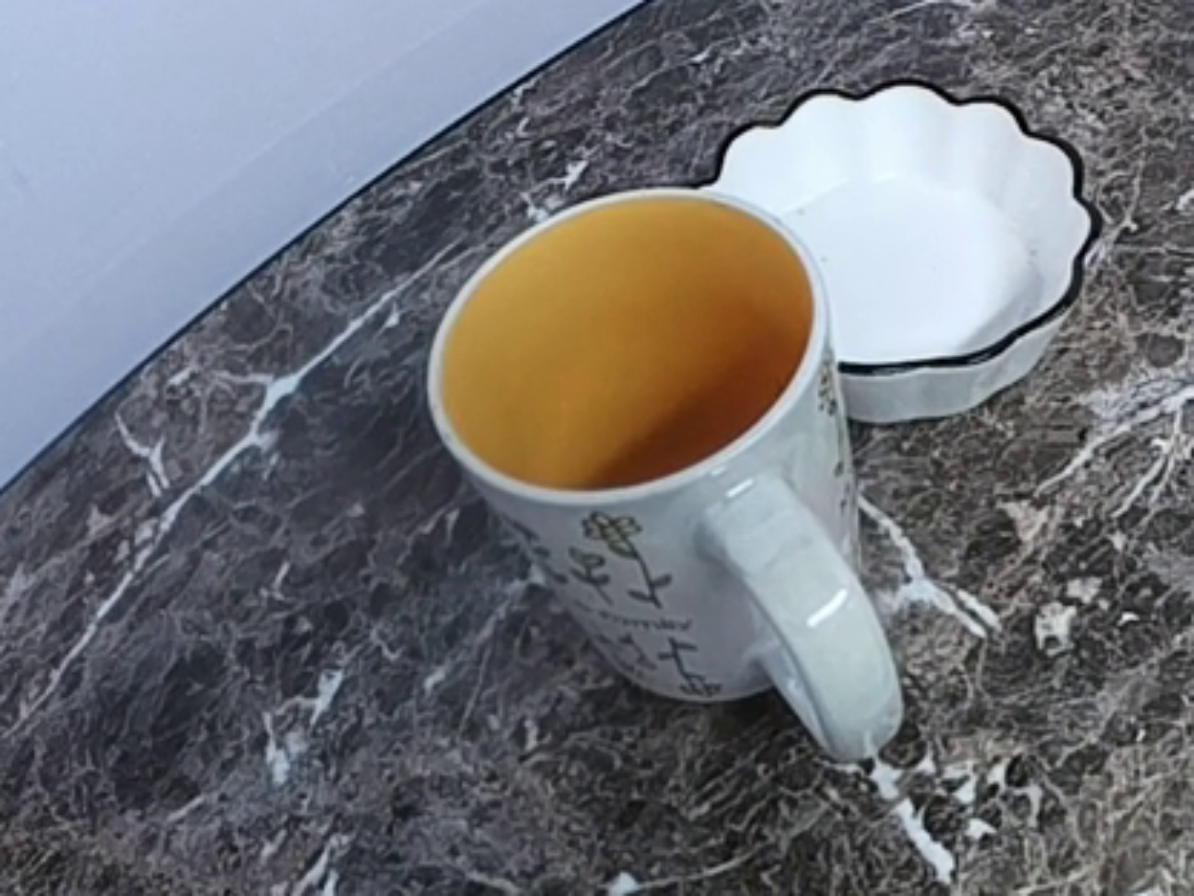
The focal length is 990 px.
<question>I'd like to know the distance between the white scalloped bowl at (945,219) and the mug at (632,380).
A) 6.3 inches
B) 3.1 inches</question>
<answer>A)</answer>
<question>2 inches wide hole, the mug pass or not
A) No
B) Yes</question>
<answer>A)</answer>
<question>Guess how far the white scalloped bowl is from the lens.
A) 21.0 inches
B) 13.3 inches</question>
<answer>B)</answer>
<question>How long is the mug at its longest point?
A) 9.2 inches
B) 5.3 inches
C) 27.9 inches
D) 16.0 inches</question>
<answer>B)</answer>
